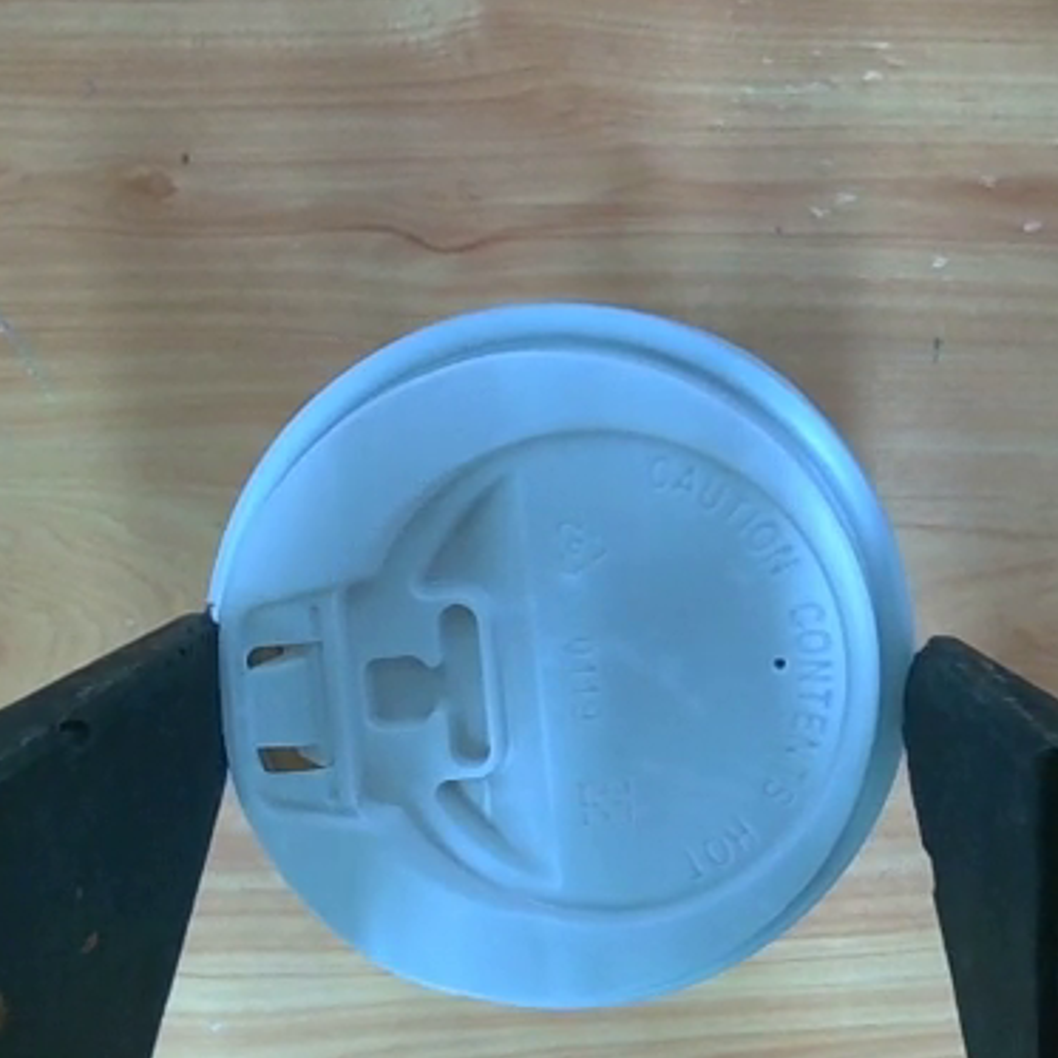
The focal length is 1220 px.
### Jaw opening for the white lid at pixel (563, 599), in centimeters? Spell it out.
Eight centimetres

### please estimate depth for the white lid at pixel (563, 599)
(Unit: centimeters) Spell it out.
Fourteen centimetres

